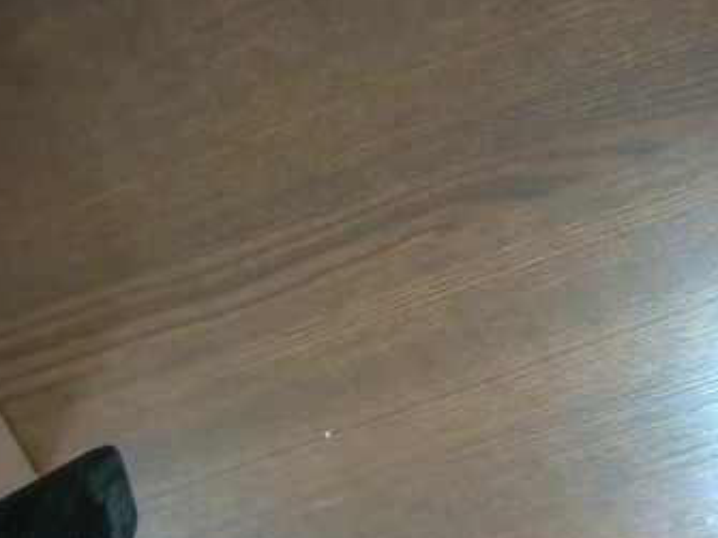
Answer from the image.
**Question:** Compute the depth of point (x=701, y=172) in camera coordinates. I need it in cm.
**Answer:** Roughly 28.5 cm

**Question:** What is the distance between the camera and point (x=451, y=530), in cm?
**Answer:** Roughly 34.1 cm

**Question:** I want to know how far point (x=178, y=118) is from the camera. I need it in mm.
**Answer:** Roughly 312 mm

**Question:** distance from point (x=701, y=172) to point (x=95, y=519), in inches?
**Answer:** Roughly 10.8 in

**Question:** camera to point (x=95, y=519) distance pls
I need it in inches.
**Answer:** Roughly 3.7 in

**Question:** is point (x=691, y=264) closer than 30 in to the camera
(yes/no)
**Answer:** Yes

